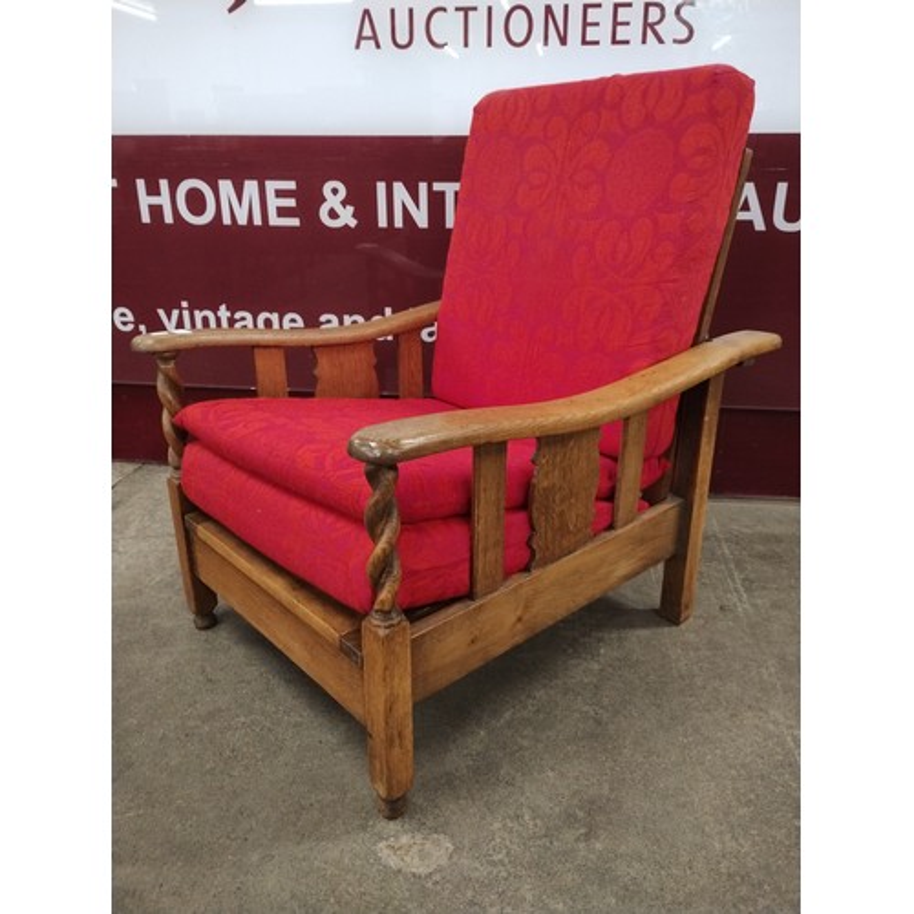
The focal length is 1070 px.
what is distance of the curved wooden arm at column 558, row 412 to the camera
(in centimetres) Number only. 159.4
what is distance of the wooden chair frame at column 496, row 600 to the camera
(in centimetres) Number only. 168.3
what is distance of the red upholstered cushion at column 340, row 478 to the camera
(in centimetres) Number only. 162.1
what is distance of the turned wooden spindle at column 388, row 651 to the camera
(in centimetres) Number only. 154.0
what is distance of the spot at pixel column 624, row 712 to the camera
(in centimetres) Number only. 189.3
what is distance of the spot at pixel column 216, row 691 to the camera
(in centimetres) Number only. 194.8
